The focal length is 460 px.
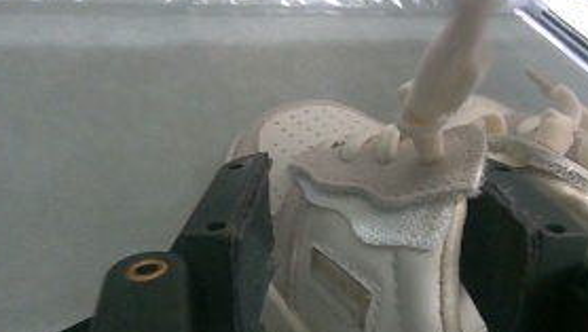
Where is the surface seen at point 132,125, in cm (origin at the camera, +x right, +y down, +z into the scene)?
(-6.4, -1.6, 18.6)

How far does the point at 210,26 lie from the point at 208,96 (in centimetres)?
6.0

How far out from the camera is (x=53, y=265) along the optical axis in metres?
0.139

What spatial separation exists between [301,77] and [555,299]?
18.1 cm

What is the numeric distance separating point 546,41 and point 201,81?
0.829 ft

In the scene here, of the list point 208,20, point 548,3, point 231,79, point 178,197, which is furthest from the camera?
point 548,3

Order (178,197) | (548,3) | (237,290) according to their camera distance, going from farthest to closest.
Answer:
(548,3)
(178,197)
(237,290)

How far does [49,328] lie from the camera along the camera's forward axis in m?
0.126

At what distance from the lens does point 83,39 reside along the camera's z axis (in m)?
0.222

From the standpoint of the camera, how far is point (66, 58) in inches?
8.24

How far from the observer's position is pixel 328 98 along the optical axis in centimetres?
22.4

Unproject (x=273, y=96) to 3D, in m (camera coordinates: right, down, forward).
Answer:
(-0.009, -0.033, 0.217)

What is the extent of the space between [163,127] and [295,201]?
0.103m

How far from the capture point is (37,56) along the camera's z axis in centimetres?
20.6

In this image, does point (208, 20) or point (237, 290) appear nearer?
point (237, 290)

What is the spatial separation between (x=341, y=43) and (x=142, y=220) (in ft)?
0.523

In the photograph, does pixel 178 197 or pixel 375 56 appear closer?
pixel 178 197

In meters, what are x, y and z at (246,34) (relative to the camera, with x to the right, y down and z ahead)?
(-0.025, -0.070, 0.251)

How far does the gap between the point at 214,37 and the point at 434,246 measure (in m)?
0.195

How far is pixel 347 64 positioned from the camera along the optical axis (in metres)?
0.249

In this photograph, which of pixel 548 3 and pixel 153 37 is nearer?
pixel 153 37

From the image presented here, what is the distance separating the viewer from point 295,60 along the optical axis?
24.2 centimetres

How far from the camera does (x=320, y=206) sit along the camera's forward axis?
97mm
